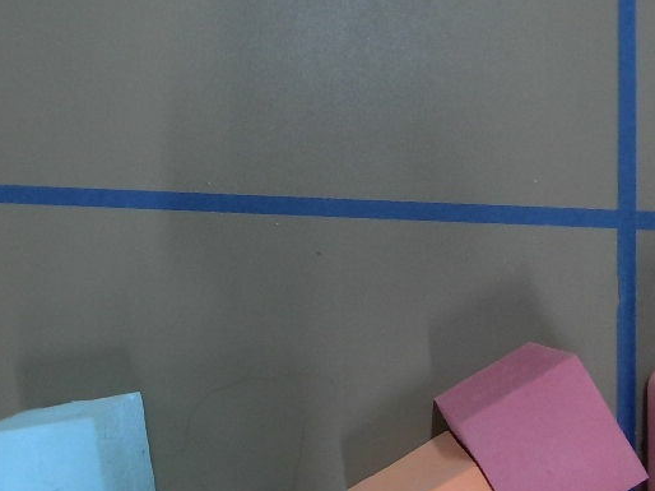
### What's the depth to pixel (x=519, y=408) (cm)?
26.0cm.

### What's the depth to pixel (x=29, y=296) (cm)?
31.6cm.

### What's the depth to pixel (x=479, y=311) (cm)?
32.0cm.

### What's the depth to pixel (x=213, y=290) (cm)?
31.8cm.

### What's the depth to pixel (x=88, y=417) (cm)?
25.4cm.

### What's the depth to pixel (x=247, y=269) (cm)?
31.9cm.

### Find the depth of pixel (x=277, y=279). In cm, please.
It's 31.9cm away.

